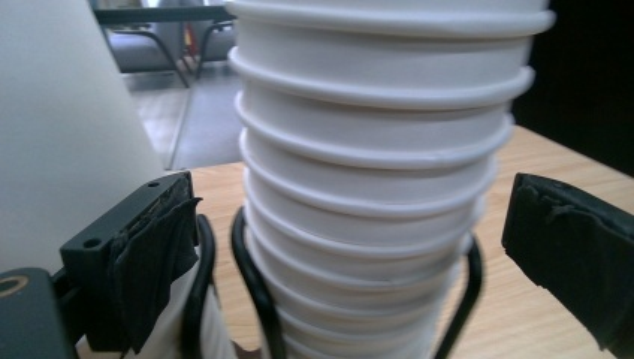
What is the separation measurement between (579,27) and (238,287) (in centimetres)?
139.5

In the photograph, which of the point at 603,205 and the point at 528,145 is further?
the point at 528,145

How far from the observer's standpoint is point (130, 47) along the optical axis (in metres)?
2.734

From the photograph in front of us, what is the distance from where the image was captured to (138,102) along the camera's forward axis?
2734 millimetres

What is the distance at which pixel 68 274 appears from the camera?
59 millimetres

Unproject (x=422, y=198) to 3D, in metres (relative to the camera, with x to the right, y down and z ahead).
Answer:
(0.026, 0.005, 0.081)

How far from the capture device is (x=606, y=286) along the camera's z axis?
0.066m

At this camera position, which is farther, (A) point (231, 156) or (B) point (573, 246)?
(A) point (231, 156)

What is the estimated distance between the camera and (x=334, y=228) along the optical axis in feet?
0.285

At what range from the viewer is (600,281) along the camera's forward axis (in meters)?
0.067

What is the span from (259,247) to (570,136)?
142.8 cm

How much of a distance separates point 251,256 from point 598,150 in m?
1.377

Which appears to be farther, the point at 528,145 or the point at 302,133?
the point at 528,145

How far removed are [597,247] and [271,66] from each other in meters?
0.080

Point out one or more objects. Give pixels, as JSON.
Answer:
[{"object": "black wire holder", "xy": [254, 292]}]

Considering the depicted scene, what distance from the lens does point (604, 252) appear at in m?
0.065

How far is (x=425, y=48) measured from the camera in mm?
63

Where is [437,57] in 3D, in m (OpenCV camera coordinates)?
(0.024, -0.024, 0.064)
